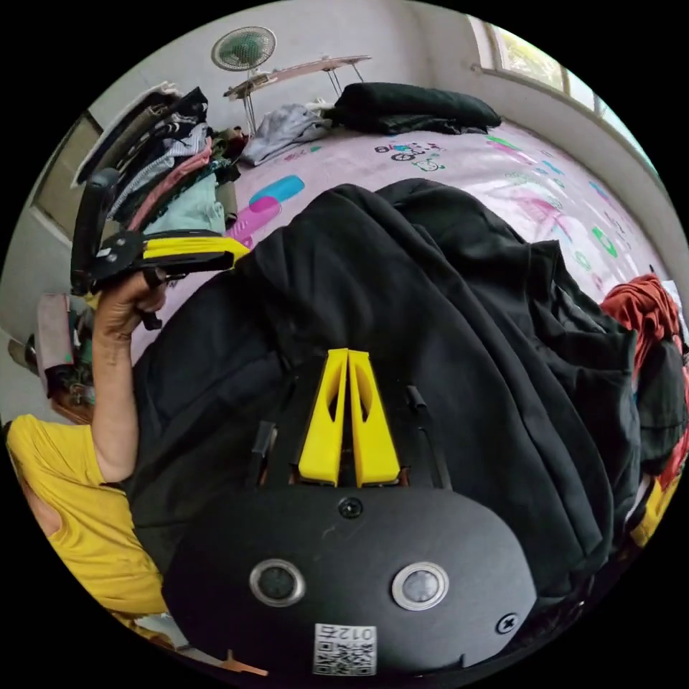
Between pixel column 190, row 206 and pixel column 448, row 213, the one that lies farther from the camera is pixel column 190, row 206.
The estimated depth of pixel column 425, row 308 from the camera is 143 millimeters.
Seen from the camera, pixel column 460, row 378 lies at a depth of 132 millimeters.
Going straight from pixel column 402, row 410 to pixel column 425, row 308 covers 94 millimeters.
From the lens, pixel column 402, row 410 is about 79 millimeters away.
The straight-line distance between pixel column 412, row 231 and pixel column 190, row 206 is 536 millimeters.
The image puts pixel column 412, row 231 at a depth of 158 millimeters.
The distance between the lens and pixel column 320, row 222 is 170 millimeters.
